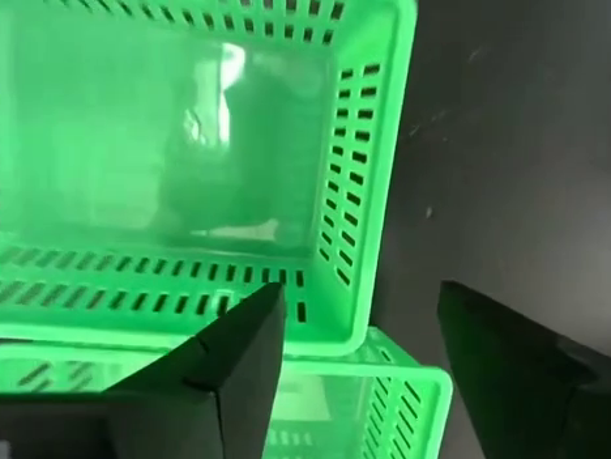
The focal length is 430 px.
Depth-wise, along the approach, the top green basket located at (157, 136) lies in front of the fingers by 79 mm.
In its own frame, the gripper should go toward the top green basket located at (157, 136) by 81 mm to the left and 32 mm up.
